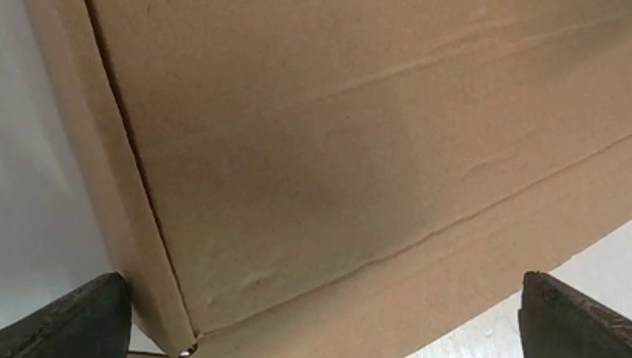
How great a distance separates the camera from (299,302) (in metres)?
0.16

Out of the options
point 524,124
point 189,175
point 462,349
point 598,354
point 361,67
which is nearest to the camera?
point 598,354

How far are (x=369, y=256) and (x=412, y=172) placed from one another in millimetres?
25

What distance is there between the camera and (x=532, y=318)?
5.43 inches

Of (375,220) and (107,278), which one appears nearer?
(107,278)

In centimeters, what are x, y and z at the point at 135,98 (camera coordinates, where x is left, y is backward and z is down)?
(3.5, -13.3, -1.6)

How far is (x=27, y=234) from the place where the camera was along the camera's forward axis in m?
0.15

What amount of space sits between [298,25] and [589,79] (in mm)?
107

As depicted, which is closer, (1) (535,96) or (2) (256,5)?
(2) (256,5)

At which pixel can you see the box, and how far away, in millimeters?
(369, 68), 163 millimeters

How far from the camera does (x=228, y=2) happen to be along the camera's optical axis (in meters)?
0.14

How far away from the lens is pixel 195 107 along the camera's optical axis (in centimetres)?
14.0

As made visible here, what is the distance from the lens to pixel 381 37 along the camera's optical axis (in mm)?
164

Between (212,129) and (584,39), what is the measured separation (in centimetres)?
12.7

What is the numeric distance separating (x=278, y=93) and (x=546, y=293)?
7.1 cm

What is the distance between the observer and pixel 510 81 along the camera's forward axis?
190mm

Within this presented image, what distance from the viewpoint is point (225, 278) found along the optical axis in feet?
0.48

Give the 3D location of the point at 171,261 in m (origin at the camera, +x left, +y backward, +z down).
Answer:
(0.030, -0.140, 0.017)
